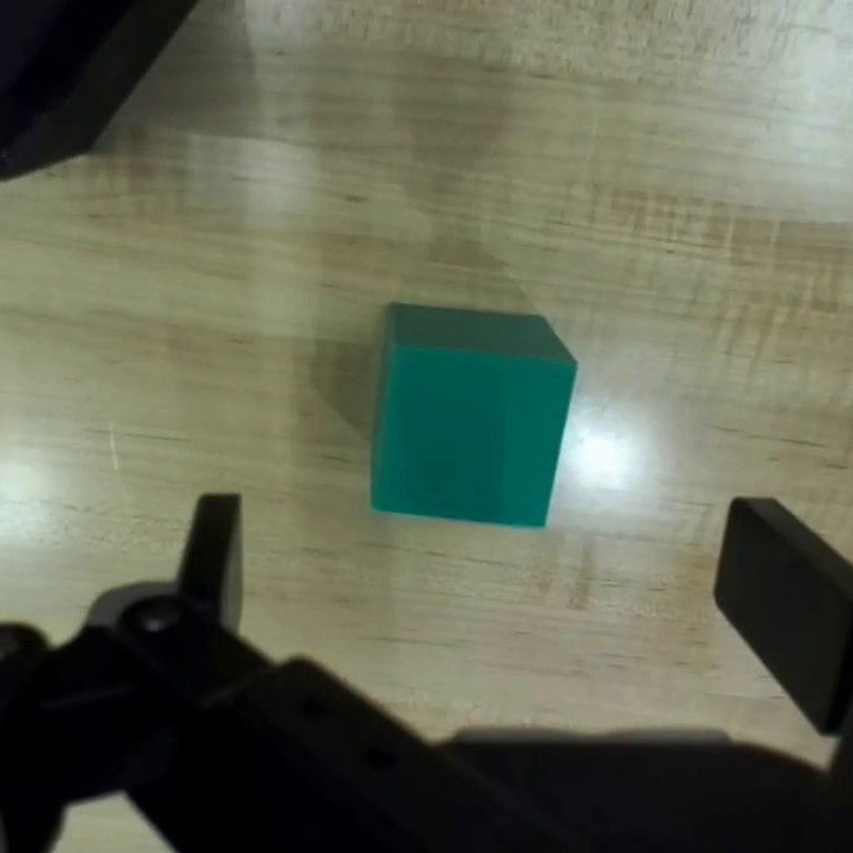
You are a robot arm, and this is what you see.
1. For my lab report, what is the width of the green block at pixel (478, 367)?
~4.5 cm.
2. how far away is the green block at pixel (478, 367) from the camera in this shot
~20.9 cm.
